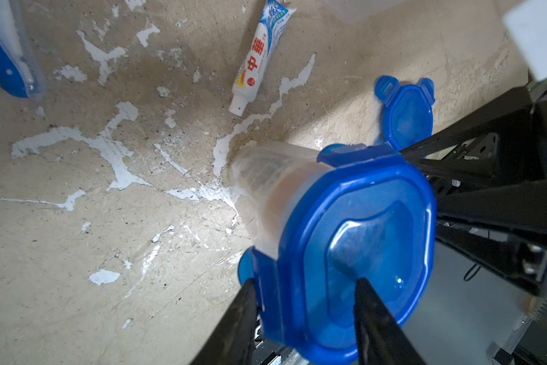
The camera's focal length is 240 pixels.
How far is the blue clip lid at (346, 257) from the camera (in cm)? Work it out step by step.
True span ≈ 8.1 cm
Opposite edges: (283, 342), (414, 167)
Span in pixels = sqrt((414 - 283)^2 + (342 - 167)^2) = 219 px
Depth = focal length * true span / span in pixels = 240 * 8.1 / 219 = 8.9 cm
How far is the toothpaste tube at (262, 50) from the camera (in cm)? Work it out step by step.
True span ≈ 9.2 cm
Opposite edges: (238, 115), (280, 3)
Span in pixels = sqrt((280 - 238)^2 + (115 - 3)^2) = 120 px
Depth = focal length * true span / span in pixels = 240 * 9.2 / 120 = 18.4 cm
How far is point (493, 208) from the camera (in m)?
0.11
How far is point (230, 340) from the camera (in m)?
0.07
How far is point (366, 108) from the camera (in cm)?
27.2
